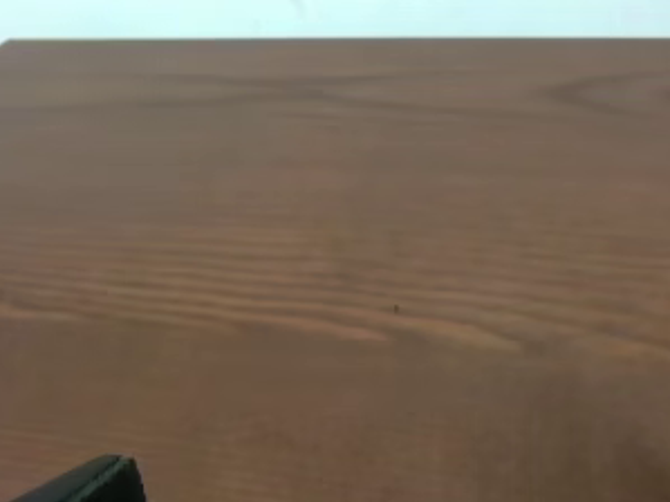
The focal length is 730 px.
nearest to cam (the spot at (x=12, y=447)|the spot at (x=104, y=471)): The spot at (x=104, y=471)
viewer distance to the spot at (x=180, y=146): 52.2 cm
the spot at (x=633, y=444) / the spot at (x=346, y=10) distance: 47.8 cm
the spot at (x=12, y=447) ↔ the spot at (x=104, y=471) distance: 26.6 cm
